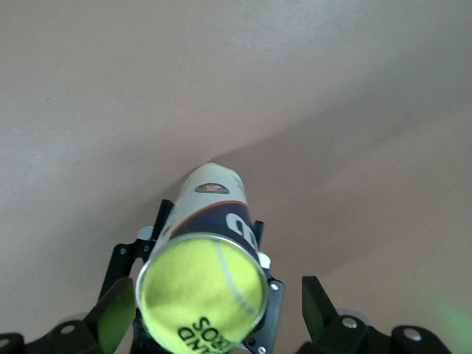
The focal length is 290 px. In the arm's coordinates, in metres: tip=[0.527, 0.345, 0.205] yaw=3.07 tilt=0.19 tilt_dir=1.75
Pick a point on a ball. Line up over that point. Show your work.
Ball: at (203, 295)
Where the gripper would land: (218, 282)
Offset right in the picture ≈ -0.007 m
Offset up in the picture ≈ 0.004 m
Picture right, in the arm's axes = (cos(yaw), sin(yaw)) = (cos(3.07), sin(3.07)) = (-0.997, 0.072)
Picture up, in the arm's axes = (-sin(yaw), cos(yaw)) = (-0.072, -0.997)
Move = offset right * picture right + offset up * picture up = -0.007 * (-0.997, 0.072) + 0.004 * (-0.072, -0.997) = (0.007, -0.004) m
Goal = tip + move = (0.527, 0.345) + (0.007, -0.004) = (0.534, 0.341) m
Distance to move = sqrt(0.007^2 + (-0.004)^2) = 0.008 m
Lined up already (within 0.02 m)? 0.008 < 0.02, so yes
